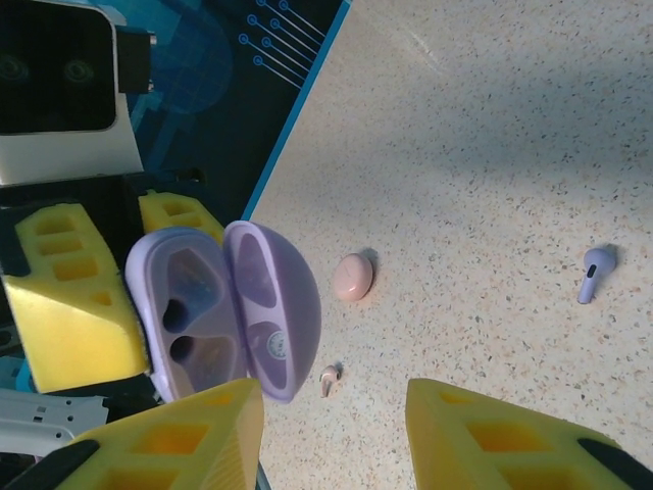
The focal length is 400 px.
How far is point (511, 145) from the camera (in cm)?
31.4
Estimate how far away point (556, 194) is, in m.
0.270
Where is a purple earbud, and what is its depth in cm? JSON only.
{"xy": [599, 259], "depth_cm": 22.4}
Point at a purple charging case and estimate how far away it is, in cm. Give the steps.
Position in the image: (225, 313)
Edge pixels: (138, 311), (319, 311)
Size in pixels = 319 - 138 = 181 px
Real size ≈ 4.4 cm
Depth = focal length * real size / size in pixels = 400 * 4.4 / 181 = 9.7 cm
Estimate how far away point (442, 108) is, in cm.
40.0
